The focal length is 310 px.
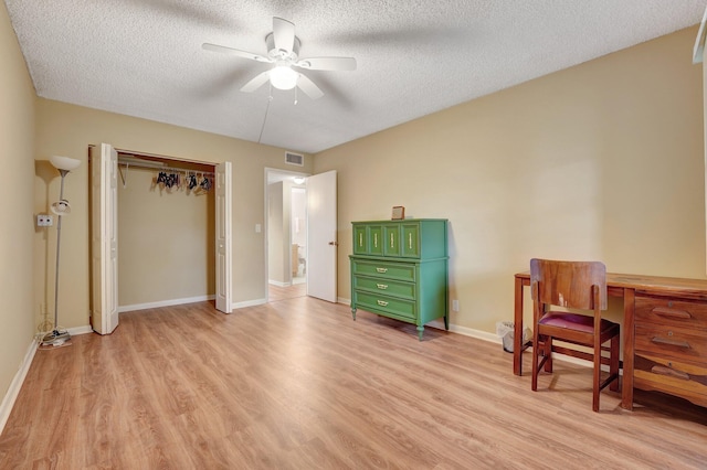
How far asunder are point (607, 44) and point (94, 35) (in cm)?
376

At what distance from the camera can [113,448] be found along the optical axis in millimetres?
1625

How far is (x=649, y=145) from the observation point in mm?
2316

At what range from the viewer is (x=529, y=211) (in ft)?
9.55

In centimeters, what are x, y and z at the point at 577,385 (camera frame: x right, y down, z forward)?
(162, 109, 227)

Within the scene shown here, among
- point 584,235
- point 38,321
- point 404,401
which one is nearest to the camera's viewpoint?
point 404,401

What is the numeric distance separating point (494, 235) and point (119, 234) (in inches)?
195

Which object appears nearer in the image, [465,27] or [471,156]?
[465,27]

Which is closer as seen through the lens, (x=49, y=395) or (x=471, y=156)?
(x=49, y=395)

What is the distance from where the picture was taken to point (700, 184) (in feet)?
6.95

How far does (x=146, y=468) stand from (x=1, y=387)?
1.20 meters

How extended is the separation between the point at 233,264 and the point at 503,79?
405 cm

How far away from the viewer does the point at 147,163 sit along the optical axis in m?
4.68

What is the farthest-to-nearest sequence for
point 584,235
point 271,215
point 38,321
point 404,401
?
point 271,215, point 38,321, point 584,235, point 404,401

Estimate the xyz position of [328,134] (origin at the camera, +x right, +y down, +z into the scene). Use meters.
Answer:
(-0.35, -1.44, 4.46)

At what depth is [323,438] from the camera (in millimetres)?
1702

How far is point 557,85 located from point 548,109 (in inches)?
8.0

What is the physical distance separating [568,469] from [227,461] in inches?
63.4

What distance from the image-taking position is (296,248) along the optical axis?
7.71 metres

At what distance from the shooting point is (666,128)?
7.37ft

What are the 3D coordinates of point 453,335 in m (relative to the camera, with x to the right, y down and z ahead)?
(1.08, 1.09, 3.38)

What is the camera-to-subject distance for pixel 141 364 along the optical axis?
2.65 metres
